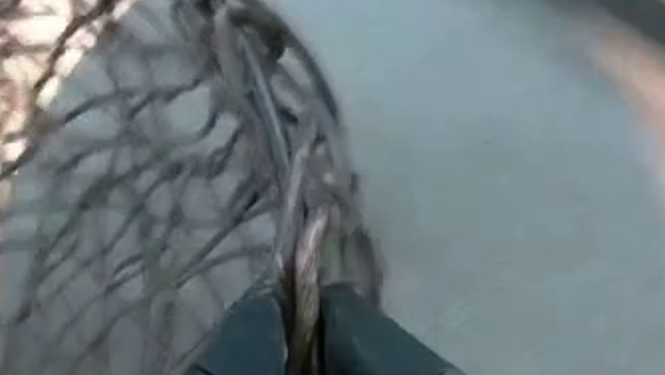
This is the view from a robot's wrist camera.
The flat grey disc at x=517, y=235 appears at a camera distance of 0.258 m.
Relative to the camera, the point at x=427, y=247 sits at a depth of 0.271 m.
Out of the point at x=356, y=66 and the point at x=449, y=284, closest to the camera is the point at x=449, y=284.
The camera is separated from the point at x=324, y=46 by 0.314 m.
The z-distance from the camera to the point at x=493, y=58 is 0.278 m.
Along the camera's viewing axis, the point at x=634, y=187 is 0.246 m out.
